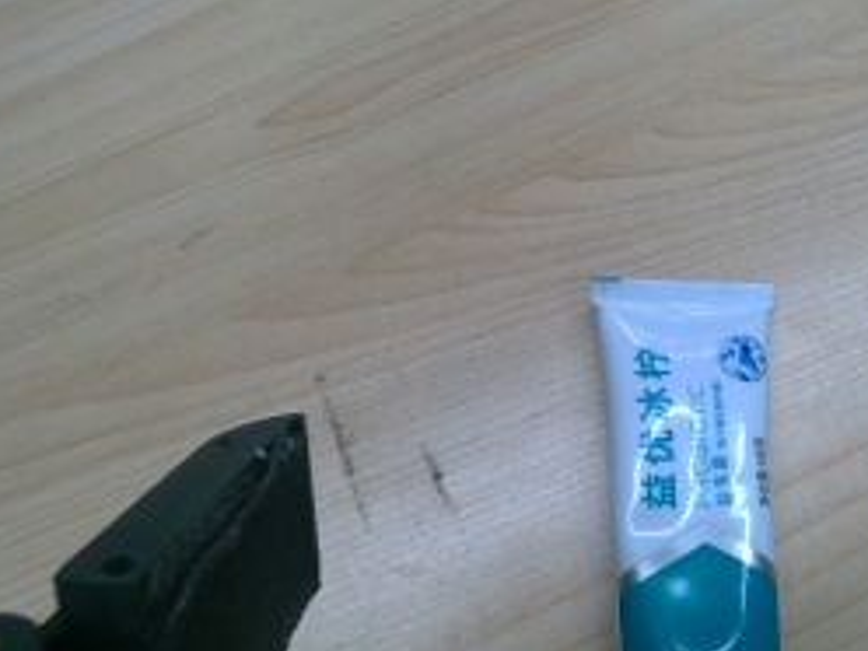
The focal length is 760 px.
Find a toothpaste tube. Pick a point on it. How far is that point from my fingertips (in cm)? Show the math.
Where the fingertips would meet: pixel (600, 460), depth ≈ 11.4 cm
Toothpaste tube: pixel (680, 330), depth ≈ 18.4 cm
Forward = object depth - fingertip depth = 18.4 - 11.4 = 7.0 cm
Right of the fingertips ≈ 2.5 cm
Down from the fingertips ≈ -2.7 cm
Total distance = √(forward² + right² + down²) = √(7.0² + 2.5² + (-2.7)²) = 7.9 cm
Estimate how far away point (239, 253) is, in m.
0.213
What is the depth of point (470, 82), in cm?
22.0
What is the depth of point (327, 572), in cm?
19.1
